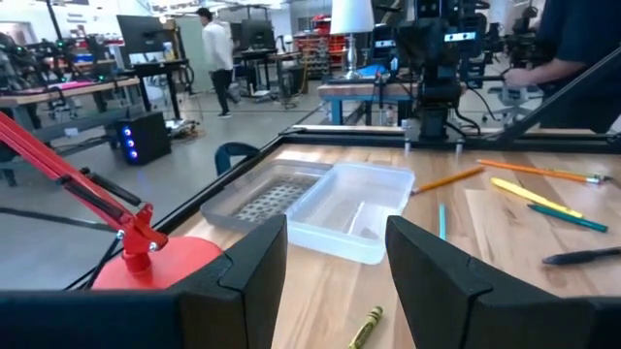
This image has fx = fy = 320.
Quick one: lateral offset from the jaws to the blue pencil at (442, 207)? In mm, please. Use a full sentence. The lateral offset of the blue pencil at (442, 207) from the gripper fingertips is 183 mm to the right.
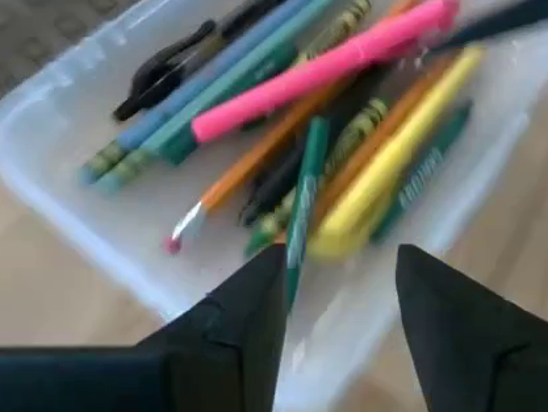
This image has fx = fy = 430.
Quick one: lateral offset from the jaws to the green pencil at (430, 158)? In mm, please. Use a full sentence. The lateral offset of the green pencil at (430, 158) from the gripper fingertips is 43 mm to the right.
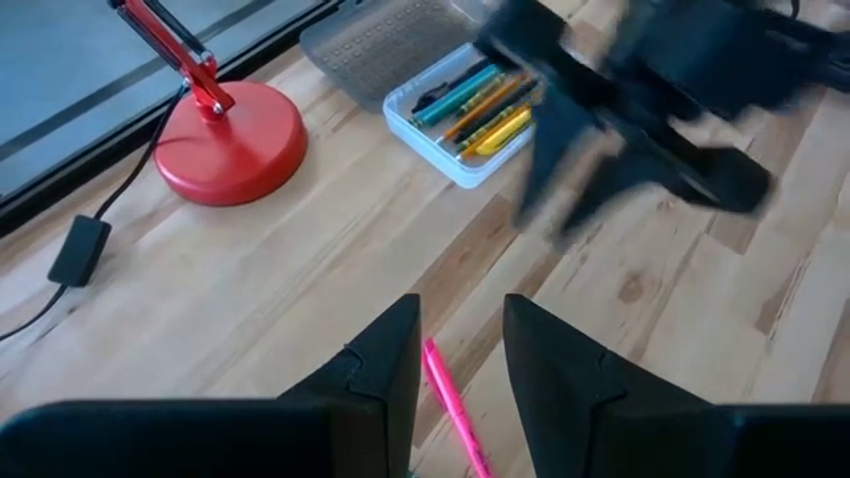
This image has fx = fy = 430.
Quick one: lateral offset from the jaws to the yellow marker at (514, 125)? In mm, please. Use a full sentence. The lateral offset of the yellow marker at (514, 125) from the gripper fingertips is 82 mm to the right.
